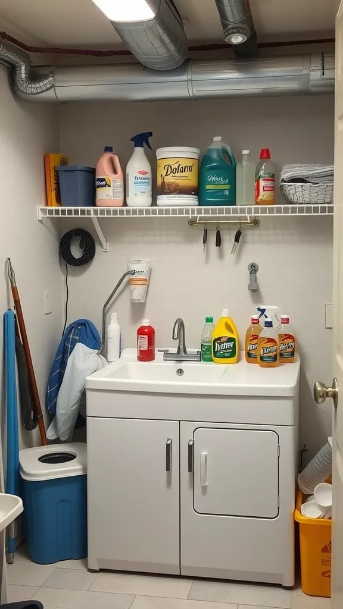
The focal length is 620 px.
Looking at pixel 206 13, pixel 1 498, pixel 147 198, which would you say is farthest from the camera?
pixel 147 198

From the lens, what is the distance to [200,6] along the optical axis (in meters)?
2.33

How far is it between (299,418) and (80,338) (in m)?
1.13

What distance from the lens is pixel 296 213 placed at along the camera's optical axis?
8.86 feet

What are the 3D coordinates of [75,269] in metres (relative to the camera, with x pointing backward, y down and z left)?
(-3.15, -0.18, 0.49)

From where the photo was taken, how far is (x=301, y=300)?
294 cm

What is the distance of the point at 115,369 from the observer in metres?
2.81

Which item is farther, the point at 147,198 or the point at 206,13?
the point at 147,198

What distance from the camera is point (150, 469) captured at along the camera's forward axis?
253 centimetres

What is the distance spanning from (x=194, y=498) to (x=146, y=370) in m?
0.67

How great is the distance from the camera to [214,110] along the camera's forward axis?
2.94 m

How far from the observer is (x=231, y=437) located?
8.08 ft

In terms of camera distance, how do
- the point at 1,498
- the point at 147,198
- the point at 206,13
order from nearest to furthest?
the point at 1,498 < the point at 206,13 < the point at 147,198

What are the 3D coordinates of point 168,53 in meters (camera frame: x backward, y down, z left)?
(-2.36, -0.96, 0.01)

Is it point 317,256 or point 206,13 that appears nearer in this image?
point 206,13

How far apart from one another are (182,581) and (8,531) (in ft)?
2.50

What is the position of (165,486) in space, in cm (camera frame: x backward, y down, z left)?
(-253, 74, 2)

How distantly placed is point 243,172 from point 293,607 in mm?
1810

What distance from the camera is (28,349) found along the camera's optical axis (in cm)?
274

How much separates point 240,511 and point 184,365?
0.72 m

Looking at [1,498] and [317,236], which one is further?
[317,236]

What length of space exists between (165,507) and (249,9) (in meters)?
1.93

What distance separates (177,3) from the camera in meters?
2.29
